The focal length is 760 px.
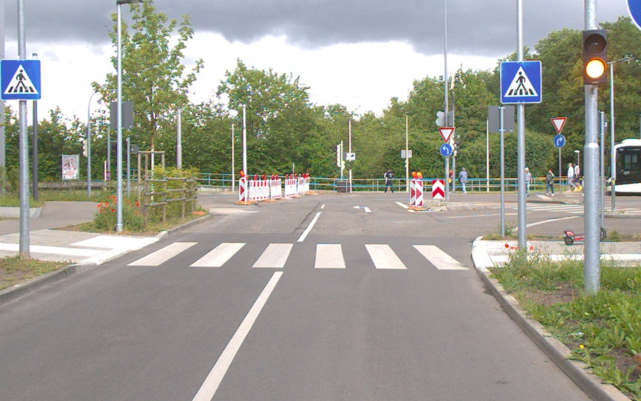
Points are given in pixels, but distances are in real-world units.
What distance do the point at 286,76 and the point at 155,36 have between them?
50.5 meters

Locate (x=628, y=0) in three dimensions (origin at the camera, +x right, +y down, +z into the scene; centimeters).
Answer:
(211, -130, 513)

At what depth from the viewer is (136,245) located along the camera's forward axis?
15.4 meters

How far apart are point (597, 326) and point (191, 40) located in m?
17.8

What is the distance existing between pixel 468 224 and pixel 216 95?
49.8 metres

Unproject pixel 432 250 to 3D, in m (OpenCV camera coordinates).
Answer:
(2.22, 0.95, 15.05)

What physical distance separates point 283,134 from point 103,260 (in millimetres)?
56305

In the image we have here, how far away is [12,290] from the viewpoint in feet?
30.0

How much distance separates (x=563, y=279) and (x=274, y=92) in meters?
60.9

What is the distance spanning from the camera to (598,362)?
5851mm

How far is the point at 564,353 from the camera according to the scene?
631 centimetres

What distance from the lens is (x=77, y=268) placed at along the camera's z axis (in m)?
11.2

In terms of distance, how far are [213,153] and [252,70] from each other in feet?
28.1

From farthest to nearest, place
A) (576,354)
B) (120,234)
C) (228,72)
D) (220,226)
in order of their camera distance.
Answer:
(228,72) > (220,226) > (120,234) > (576,354)

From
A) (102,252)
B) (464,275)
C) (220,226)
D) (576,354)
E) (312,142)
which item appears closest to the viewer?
(576,354)

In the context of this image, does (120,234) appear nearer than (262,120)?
Yes

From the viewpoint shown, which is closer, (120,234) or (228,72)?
(120,234)

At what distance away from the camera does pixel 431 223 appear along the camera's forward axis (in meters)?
23.4

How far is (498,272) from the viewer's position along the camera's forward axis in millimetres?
10997

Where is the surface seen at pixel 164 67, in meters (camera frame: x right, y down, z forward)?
(-4.41, -3.57, 21.70)

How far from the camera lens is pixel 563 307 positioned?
8.11m

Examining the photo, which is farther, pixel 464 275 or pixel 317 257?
pixel 317 257

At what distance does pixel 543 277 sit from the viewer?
9.83 metres
